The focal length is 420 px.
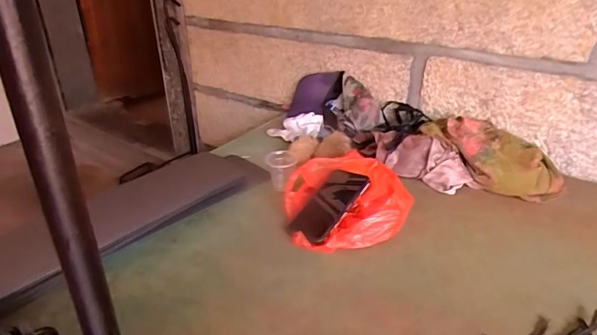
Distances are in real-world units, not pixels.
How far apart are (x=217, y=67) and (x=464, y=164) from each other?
0.782m

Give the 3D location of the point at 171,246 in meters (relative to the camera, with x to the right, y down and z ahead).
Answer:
(-0.205, 0.128, 0.683)

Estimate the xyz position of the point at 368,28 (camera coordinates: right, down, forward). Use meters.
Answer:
(0.176, -0.352, 1.060)

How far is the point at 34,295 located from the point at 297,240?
377 millimetres

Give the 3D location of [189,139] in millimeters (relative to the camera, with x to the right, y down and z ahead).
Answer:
(-390, -100, 1517)

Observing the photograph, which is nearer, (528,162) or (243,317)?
(243,317)

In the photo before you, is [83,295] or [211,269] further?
[211,269]

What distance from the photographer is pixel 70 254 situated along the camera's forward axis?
0.375ft

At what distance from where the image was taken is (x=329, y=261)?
0.662 m

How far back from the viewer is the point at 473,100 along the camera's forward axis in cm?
94.5

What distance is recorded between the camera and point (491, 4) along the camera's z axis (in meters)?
0.876

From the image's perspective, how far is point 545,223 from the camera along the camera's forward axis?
730 millimetres

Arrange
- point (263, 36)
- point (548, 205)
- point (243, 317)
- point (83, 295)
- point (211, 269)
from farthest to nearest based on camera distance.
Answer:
1. point (263, 36)
2. point (548, 205)
3. point (211, 269)
4. point (243, 317)
5. point (83, 295)

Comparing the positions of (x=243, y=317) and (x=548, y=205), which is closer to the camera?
(x=243, y=317)

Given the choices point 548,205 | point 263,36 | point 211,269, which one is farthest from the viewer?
point 263,36

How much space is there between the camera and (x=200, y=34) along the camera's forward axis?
125.2 cm

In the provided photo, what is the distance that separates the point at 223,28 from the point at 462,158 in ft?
2.482

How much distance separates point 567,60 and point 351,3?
19.21 inches

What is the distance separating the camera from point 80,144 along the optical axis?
6.455 ft

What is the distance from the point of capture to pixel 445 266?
0.640 metres

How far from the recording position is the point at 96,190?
5.991 feet

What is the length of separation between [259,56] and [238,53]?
66mm

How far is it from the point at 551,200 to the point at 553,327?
0.313 m
